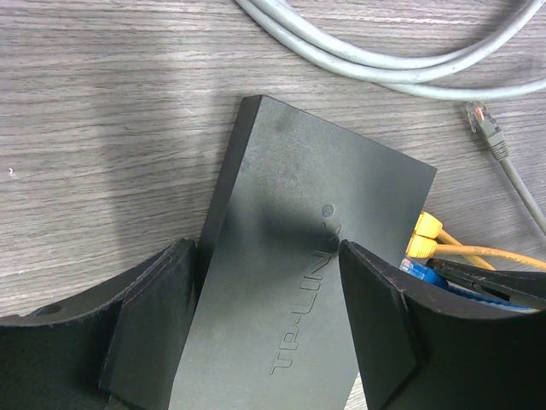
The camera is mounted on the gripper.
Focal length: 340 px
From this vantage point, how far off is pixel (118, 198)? about 0.136 m
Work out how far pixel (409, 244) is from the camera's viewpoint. about 0.184 m
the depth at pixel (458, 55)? about 0.172 m
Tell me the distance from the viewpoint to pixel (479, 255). about 0.230 m
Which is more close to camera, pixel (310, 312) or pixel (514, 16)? pixel (310, 312)
